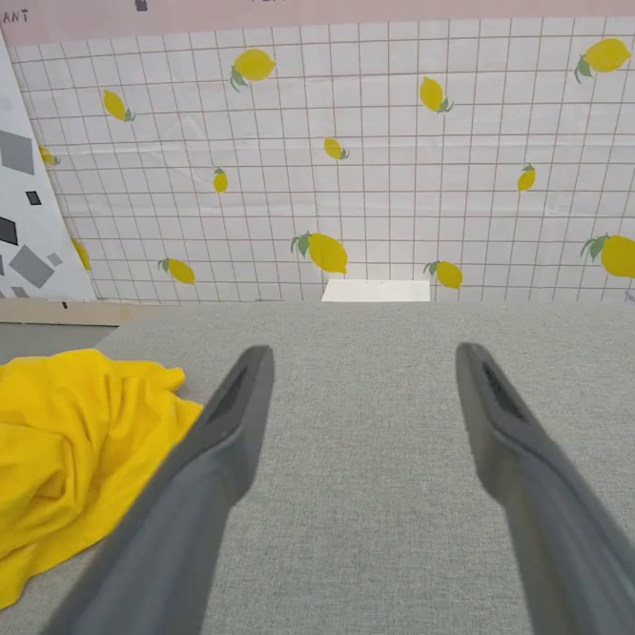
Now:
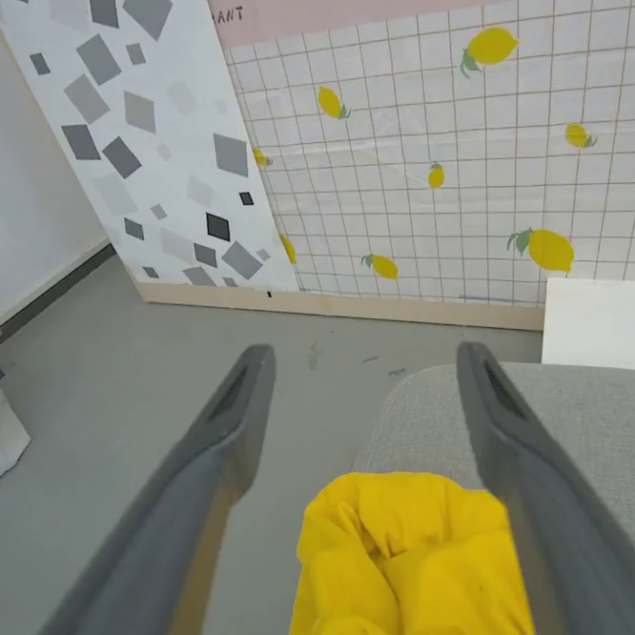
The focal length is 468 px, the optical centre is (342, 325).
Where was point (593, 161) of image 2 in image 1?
[349, 171]
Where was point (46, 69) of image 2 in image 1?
out of view
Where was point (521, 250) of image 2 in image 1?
[303, 252]
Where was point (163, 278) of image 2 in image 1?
out of view
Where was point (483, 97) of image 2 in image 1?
[253, 110]
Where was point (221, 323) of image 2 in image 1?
[11, 338]
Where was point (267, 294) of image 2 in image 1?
[62, 304]
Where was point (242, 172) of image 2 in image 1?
[28, 170]
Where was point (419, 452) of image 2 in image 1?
hidden
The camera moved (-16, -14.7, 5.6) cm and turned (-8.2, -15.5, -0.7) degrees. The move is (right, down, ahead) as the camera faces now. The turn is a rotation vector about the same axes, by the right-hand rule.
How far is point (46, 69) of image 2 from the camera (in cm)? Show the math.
Same point in image 1: out of view, so can't triangulate
Depth ≈ 96.8 cm
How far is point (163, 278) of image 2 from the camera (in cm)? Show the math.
Same point in image 1: out of view, so can't triangulate
Depth ≈ 129.8 cm
